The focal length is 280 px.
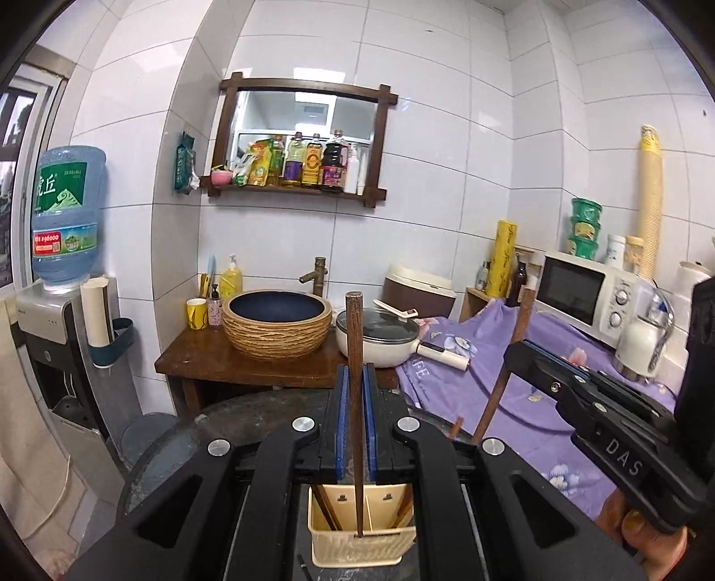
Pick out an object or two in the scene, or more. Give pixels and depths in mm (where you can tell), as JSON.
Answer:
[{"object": "cream utensil holder", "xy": [359, 543]}, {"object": "round glass table", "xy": [178, 447]}, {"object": "dark wooden chopstick", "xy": [355, 358], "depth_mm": 113}]

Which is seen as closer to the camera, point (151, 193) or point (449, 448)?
point (449, 448)

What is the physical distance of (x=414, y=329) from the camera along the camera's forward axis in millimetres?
901

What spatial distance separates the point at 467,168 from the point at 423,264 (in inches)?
20.91

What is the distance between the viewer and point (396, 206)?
1145 millimetres

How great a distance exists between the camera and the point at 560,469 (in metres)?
0.492

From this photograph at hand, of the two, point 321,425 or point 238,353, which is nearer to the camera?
point 321,425

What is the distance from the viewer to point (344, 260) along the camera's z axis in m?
1.174

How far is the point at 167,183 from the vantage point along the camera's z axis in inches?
26.03

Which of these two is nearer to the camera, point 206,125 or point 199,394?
point 199,394

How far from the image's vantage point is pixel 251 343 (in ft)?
2.508

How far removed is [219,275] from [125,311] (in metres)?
0.471

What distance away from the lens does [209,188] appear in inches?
36.57

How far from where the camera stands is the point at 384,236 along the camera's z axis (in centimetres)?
117.5

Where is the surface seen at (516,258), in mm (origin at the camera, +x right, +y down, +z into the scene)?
(712, -191, 1069)

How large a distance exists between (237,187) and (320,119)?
0.458 metres

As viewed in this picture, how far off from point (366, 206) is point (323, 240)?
0.757ft

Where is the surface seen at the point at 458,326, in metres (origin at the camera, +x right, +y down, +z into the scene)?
(0.401, 0.102, 1.028)
